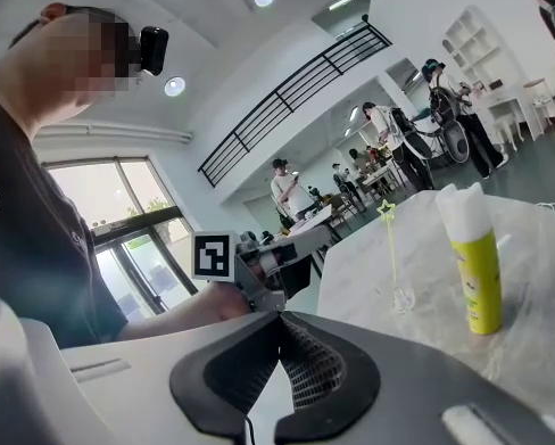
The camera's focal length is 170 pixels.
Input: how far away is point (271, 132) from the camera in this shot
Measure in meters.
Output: 3.944m
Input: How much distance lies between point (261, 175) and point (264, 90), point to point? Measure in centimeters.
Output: 230.8cm
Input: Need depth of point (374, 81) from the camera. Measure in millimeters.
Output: 3076mm
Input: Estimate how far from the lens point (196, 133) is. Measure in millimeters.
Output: 4597mm
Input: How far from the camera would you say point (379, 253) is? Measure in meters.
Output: 0.581m
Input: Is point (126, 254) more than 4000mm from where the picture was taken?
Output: no
